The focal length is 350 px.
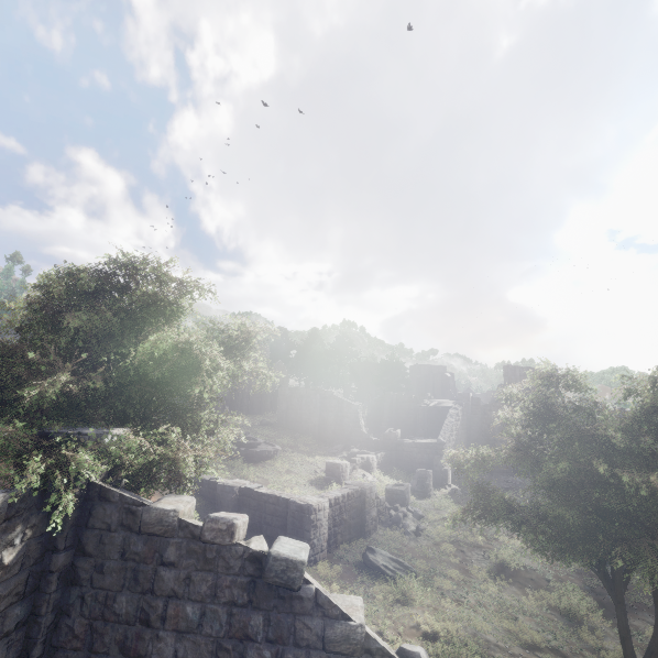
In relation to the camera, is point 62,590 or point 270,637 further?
point 62,590

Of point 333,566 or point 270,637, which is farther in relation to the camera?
point 333,566

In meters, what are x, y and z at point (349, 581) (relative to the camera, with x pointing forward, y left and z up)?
(14.44, -0.85, -10.38)

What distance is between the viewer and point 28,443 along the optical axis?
6.32m

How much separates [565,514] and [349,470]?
1902 cm

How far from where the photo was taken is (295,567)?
6246 mm

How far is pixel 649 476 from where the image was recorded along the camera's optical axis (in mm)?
8547

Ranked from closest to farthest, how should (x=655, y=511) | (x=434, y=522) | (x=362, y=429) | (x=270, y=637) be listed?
(x=270, y=637), (x=655, y=511), (x=434, y=522), (x=362, y=429)

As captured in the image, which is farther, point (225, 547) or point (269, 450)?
point (269, 450)

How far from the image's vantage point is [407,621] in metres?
12.5

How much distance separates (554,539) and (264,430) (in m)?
30.8

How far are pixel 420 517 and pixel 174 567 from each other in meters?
18.2

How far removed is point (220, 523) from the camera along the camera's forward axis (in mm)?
6579

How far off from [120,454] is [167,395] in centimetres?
256

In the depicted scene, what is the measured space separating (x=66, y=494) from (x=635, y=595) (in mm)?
22038

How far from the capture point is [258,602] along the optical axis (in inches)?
245

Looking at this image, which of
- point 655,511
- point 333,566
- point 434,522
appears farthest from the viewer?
point 434,522

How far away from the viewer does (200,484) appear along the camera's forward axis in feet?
65.8

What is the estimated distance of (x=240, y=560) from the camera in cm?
641

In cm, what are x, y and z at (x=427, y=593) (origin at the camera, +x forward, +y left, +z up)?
(1411, -397, -1068)

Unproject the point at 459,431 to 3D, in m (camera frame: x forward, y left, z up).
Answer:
(36.89, -13.81, -11.03)

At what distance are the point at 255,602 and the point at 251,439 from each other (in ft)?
86.9

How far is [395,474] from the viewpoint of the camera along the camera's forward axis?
30971 millimetres
